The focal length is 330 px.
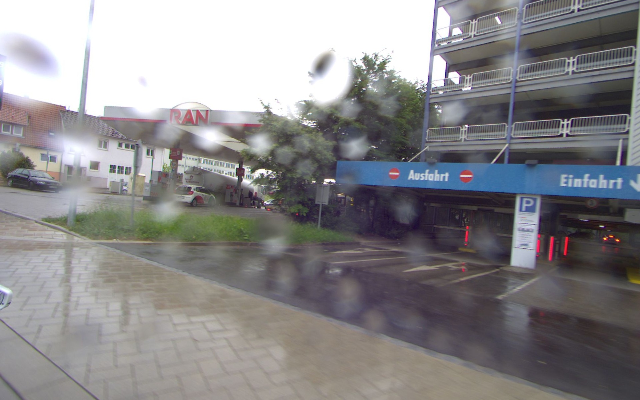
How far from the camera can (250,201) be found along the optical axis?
36.9 m

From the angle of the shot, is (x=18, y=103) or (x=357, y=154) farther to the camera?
(x=18, y=103)

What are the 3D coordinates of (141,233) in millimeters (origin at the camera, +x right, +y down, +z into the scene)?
(-4657, 613, 8535)

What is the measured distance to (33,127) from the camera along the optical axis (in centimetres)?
3953

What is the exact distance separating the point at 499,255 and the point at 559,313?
11.3 metres

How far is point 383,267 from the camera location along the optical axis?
30.7 feet

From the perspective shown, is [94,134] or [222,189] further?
[94,134]

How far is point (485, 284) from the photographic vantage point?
839cm

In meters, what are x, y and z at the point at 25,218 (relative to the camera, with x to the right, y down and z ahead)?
(-8.67, 0.27, 9.65)

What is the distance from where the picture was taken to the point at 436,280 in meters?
8.33

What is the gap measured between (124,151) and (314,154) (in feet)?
136

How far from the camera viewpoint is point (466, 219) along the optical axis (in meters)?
27.9

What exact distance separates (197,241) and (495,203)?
634 inches

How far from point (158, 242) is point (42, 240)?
7.49ft

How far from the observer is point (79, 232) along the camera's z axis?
8136 mm

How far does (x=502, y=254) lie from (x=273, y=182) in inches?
508

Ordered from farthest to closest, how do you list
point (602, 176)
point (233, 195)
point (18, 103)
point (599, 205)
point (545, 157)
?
point (18, 103), point (233, 195), point (545, 157), point (599, 205), point (602, 176)

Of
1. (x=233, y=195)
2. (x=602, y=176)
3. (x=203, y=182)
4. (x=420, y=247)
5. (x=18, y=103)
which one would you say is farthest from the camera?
(x=18, y=103)

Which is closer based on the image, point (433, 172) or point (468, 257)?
point (433, 172)

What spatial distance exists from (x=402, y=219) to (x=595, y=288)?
1711cm

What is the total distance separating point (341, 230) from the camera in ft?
53.8

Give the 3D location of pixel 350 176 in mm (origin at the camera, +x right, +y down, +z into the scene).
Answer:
(1313, -1429, 14895)

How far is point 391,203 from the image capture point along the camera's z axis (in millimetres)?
24608
